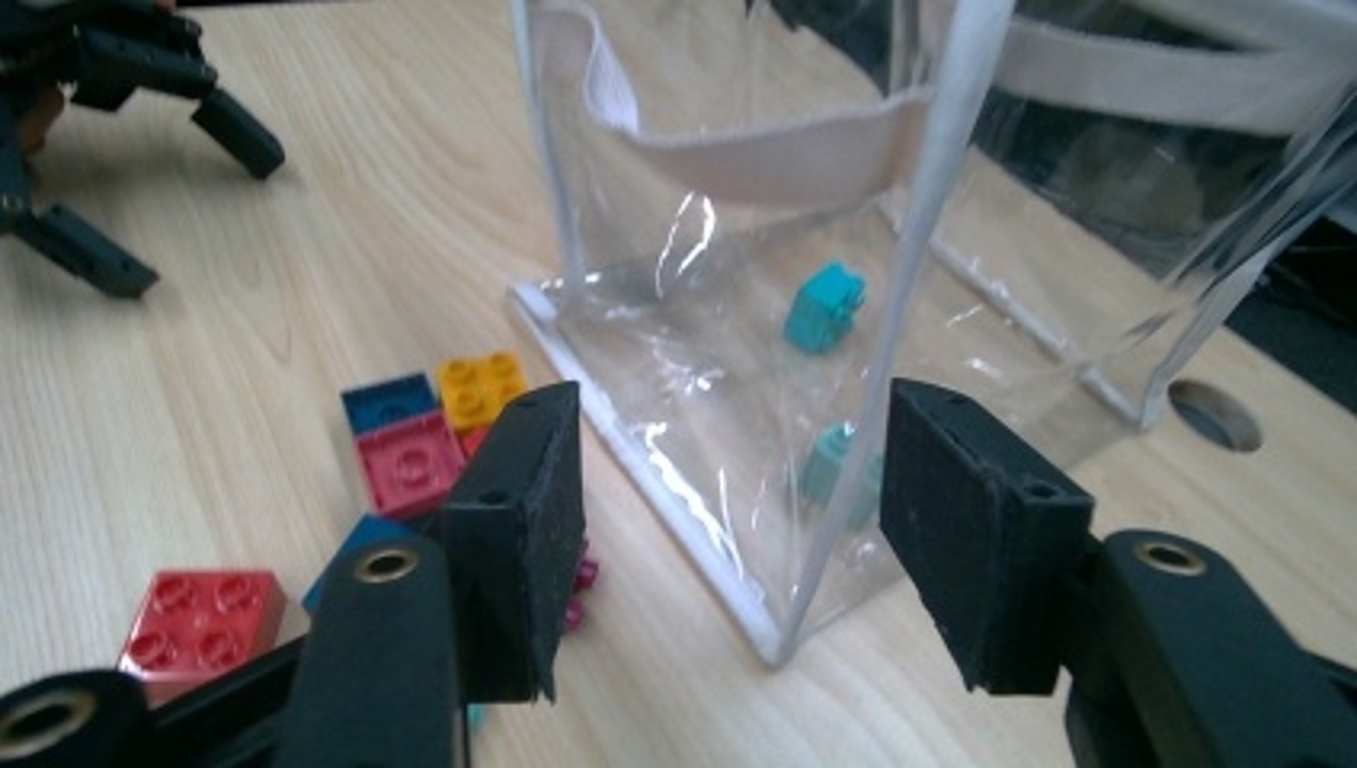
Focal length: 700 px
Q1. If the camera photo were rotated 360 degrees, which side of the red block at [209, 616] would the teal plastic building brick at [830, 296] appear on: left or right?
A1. right

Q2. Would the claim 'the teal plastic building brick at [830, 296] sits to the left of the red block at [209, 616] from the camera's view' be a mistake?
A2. yes

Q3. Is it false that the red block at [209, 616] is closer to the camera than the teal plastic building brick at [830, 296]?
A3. no

